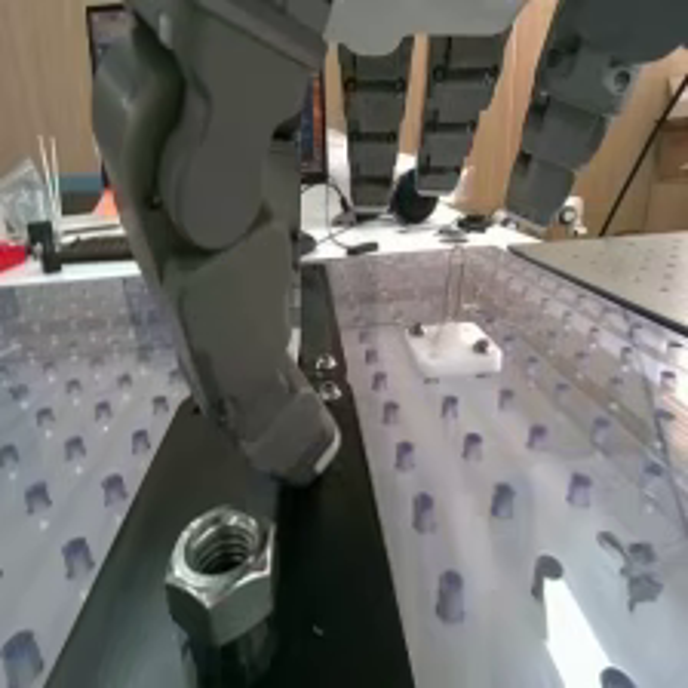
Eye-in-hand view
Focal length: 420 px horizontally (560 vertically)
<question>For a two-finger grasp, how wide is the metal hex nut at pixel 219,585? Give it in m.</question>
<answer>0.018 m.</answer>
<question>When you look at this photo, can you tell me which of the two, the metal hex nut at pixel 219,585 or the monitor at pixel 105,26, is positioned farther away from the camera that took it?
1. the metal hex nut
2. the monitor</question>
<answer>2.</answer>
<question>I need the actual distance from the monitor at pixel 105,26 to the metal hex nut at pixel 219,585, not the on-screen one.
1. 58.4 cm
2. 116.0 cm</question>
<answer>2.</answer>
